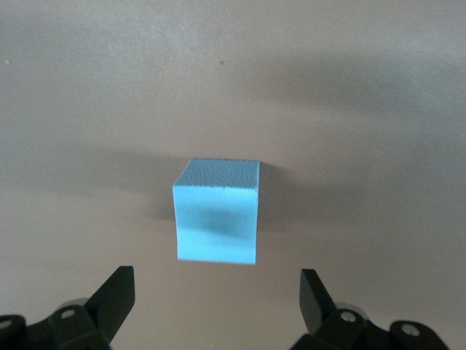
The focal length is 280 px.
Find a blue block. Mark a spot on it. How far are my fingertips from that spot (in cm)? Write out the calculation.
Where the fingertips would meet: at (217, 285), depth ≈ 16.4 cm
Blue block: at (215, 191), depth ≈ 18.1 cm
Ahead = object depth - fingertip depth = 18.1 - 16.4 = 1.7 cm
Right of the fingertips ≈ -0.2 cm
Down from the fingertips ≈ -5.4 cm
Straight-line distance = √(ahead² + right² + down²) = √(1.7² + (-0.2)² + (-5.4)²) = 5.7 cm
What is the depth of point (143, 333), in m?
0.32
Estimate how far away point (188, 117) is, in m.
0.22
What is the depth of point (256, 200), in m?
0.18
